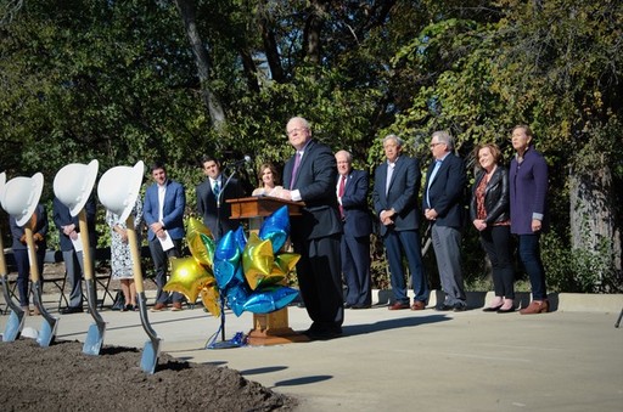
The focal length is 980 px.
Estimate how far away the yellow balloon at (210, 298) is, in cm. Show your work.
Opposite edges: (208, 285), (216, 316)
True size ~ 29.4 cm
Size in the image = sqrt((216 - 208)**2 + (316 - 285)**2) = 32 px
Depth = focal length * true size / size in the image = 980 * 29.4 / 32 = 900.4 cm
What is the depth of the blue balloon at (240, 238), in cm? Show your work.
Opposite edges: (239, 226), (242, 251)
True size ~ 22.6 cm
Size in the image = sqrt((242 - 239)**2 + (251 - 226)**2) = 25 px
Depth = focal length * true size / size in the image = 980 * 22.6 / 25 = 885.9 cm
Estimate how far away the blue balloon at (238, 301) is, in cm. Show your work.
Opposite edges: (238, 284), (238, 316)
True size ~ 28.5 cm
Size in the image = 316 - 284 = 32 px
Depth = focal length * true size / size in the image = 980 * 28.5 / 32 = 872.8 cm
